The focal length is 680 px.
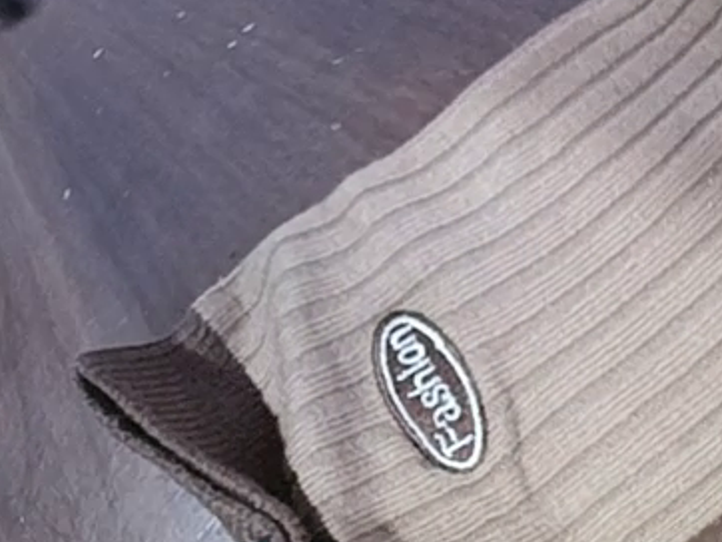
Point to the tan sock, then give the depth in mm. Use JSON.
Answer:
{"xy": [587, 273], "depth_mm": 97}

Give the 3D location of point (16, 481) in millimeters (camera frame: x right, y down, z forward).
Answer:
(-78, 50, 137)

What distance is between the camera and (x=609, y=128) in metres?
0.103

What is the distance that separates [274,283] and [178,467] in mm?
36

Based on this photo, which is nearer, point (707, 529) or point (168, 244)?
point (707, 529)

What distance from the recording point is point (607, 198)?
99 mm

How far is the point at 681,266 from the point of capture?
90mm

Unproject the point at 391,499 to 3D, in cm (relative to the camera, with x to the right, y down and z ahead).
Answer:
(0.5, 3.4, 9.7)

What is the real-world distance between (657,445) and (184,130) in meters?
0.120

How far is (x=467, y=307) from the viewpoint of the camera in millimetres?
104

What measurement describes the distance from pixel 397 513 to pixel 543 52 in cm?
8.0

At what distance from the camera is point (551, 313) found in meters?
0.097

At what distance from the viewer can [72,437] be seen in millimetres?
134

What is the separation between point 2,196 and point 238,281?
0.335 ft

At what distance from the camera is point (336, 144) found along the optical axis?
131mm

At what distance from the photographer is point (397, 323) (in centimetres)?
10.8

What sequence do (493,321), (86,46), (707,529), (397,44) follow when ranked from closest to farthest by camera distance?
(707,529) < (493,321) < (397,44) < (86,46)

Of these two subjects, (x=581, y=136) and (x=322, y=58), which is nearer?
(x=581, y=136)
